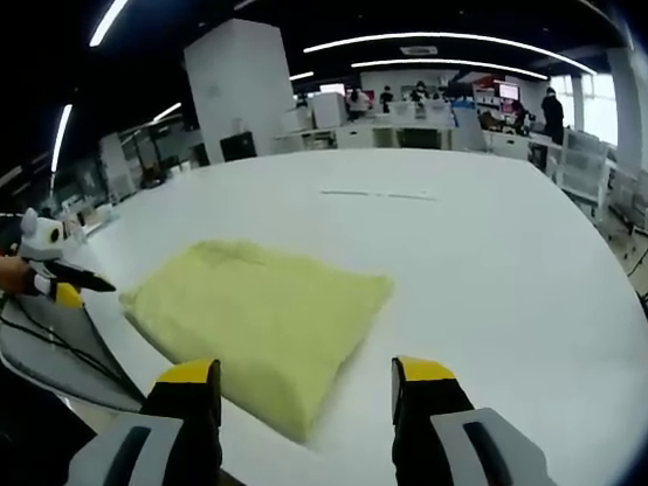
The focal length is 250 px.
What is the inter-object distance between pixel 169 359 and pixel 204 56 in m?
3.768

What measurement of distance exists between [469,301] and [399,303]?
0.087 meters

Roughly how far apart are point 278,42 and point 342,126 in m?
2.070

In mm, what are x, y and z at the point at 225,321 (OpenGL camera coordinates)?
(-117, -94, -267)

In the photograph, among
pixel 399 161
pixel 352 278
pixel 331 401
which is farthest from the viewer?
pixel 399 161

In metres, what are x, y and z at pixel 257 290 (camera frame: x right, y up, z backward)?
(-0.087, -0.063, -0.316)

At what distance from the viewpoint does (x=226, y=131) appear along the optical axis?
2.863 meters

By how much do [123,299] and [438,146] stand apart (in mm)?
3455

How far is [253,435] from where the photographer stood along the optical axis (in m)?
0.151

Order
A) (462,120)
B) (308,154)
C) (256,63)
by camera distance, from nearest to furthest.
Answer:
(308,154) → (462,120) → (256,63)

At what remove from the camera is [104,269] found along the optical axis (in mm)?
463

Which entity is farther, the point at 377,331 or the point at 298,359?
the point at 377,331

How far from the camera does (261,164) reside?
1147 mm

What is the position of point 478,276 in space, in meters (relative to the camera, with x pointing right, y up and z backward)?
(0.207, -0.041, -0.280)

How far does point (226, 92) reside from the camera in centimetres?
259.6

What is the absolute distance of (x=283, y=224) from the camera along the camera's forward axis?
496mm

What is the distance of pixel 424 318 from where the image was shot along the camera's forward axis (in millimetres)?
243

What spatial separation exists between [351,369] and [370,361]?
19 millimetres

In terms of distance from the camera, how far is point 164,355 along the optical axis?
23.0 cm

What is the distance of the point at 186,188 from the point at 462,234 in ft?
3.757

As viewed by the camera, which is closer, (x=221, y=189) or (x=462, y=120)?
(x=221, y=189)

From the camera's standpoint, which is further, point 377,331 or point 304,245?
point 304,245

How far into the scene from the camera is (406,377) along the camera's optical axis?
84mm
